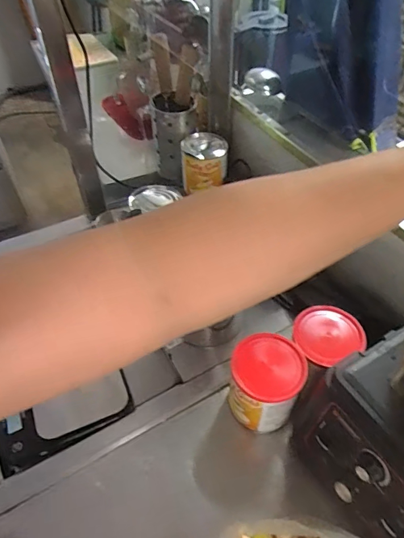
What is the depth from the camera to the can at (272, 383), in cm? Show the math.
Edges: (267, 333), (267, 433)
Physical size across the line of sight: about 14.5 cm
Size in pixels = 433 - 333 = 100 px
Focal length: about 410 px
Distance = focal length * physical size / size in pixels = 410 * 14.5 / 100 = 59.5 cm
